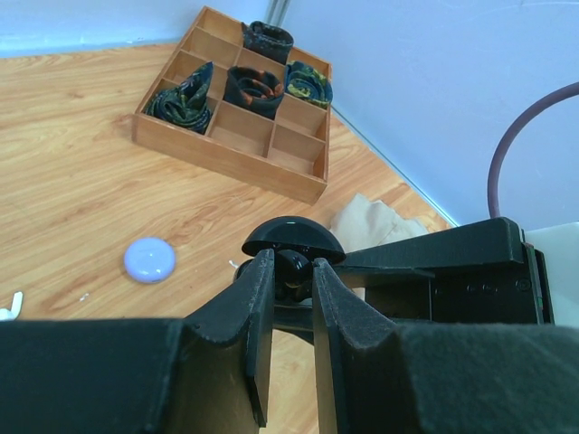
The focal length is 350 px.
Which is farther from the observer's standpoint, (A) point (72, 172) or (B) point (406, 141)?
(B) point (406, 141)

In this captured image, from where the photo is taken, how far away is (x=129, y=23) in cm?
57.4

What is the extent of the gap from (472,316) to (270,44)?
57.4 cm

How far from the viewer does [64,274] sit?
13.12 inches

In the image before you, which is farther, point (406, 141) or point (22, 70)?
point (406, 141)

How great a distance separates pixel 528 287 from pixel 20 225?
41.8cm

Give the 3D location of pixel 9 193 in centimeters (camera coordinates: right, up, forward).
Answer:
(-29.2, 2.7, 35.7)

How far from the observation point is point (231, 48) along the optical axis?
0.598 m

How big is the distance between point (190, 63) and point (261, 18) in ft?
1.048

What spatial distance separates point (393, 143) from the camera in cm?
73.1

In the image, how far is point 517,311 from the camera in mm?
150

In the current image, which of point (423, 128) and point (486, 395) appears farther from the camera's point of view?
point (423, 128)

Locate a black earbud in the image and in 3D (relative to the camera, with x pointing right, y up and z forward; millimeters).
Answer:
(291, 272), at (-1, -22, 146)

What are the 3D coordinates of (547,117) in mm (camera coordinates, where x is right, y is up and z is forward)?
(393, 160, 543)

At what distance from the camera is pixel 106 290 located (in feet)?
1.114

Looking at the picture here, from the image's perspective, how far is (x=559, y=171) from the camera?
56.2 cm

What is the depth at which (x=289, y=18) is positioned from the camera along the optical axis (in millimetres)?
768

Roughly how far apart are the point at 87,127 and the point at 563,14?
0.659 meters
